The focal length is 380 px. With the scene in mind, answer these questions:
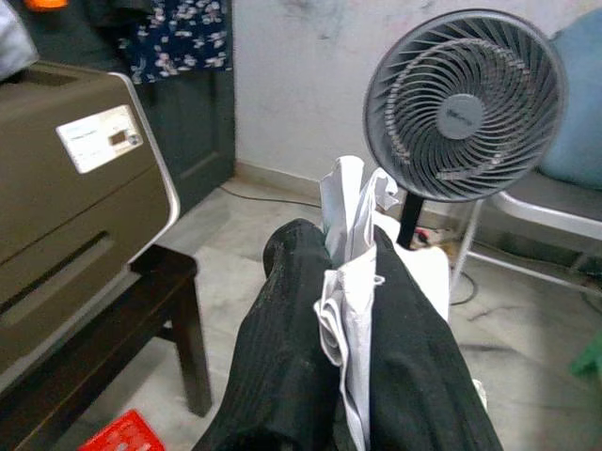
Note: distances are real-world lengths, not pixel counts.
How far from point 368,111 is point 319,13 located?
0.871 m

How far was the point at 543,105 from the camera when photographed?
0.493 m

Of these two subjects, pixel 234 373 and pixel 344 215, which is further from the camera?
pixel 344 215

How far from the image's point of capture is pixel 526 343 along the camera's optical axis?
104.1 centimetres

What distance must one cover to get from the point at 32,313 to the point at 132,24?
0.808 meters

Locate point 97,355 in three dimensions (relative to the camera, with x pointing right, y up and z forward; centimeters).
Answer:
(-24.3, -15.8, 46.0)

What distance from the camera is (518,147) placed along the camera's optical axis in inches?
20.38

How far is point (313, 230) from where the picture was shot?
3.43 inches

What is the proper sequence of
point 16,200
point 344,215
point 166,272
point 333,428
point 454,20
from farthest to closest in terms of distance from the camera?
point 166,272 → point 454,20 → point 16,200 → point 344,215 → point 333,428

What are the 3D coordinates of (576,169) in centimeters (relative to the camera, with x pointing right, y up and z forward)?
(72.1, 14.3, 99.9)

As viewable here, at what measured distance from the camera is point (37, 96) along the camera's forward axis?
36.8cm

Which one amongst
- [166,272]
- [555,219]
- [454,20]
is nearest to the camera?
[454,20]

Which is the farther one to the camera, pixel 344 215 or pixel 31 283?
pixel 31 283

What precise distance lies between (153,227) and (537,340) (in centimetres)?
105.9

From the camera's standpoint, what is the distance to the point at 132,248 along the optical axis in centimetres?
45.6

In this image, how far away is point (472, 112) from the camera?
1.667 feet

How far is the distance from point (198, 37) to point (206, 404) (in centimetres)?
98.5

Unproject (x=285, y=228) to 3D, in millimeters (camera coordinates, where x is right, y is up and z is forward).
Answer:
(-3, -1, 91)

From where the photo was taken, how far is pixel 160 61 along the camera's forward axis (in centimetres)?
99.3

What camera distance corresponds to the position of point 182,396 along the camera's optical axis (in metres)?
0.847

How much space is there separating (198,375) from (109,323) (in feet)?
0.943

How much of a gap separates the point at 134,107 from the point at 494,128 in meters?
0.465

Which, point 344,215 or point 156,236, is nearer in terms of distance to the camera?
point 344,215
